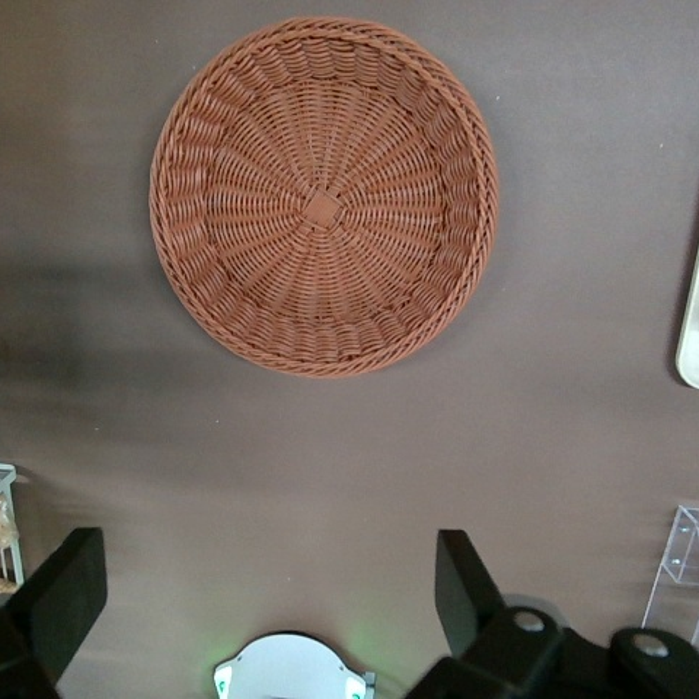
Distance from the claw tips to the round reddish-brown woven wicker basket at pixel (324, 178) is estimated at 40.3 cm.
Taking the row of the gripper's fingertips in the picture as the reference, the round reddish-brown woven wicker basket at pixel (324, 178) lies above it.
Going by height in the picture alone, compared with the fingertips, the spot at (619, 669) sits lower.
